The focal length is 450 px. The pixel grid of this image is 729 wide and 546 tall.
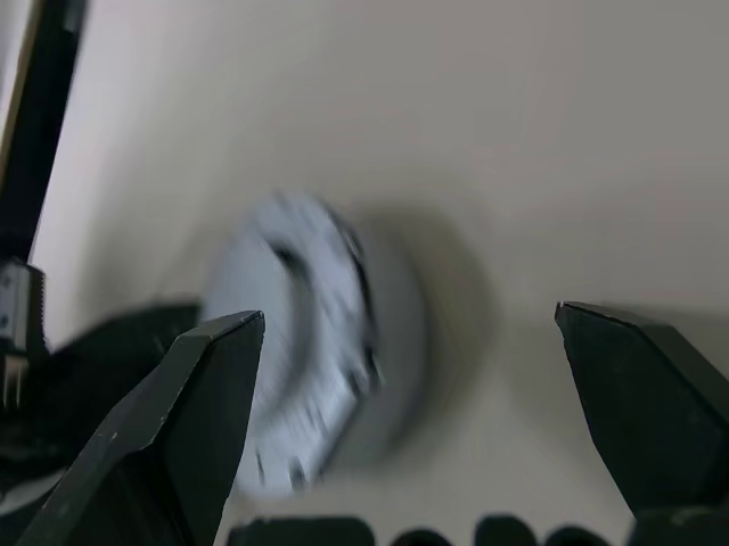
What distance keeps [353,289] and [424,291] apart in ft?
0.113

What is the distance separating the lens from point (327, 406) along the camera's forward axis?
4.34 inches

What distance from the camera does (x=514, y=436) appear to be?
0.112 m

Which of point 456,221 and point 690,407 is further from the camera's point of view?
point 456,221

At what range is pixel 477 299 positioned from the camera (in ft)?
0.409

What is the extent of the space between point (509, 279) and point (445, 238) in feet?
0.084

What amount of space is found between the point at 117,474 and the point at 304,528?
0.024m

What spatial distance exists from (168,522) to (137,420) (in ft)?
0.049

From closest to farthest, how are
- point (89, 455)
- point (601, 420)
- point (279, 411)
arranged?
point (89, 455)
point (601, 420)
point (279, 411)

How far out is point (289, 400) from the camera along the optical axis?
4.57 inches

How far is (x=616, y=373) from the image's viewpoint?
0.080 metres

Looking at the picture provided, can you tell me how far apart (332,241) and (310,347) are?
28mm

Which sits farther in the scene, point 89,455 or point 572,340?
point 572,340

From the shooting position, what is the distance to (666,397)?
68mm

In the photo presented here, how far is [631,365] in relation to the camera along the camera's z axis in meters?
0.076

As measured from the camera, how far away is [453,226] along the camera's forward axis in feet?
0.447

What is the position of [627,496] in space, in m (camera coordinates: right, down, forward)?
(0.047, 0.039, 0.078)

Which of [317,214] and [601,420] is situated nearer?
[601,420]

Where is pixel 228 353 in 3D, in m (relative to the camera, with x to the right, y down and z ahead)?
(-0.023, 0.014, 0.080)

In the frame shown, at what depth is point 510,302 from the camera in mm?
118

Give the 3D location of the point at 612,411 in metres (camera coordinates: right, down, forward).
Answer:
(0.046, 0.025, 0.082)

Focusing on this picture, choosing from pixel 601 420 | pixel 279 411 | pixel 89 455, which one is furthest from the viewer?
pixel 279 411

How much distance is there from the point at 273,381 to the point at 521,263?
71 mm
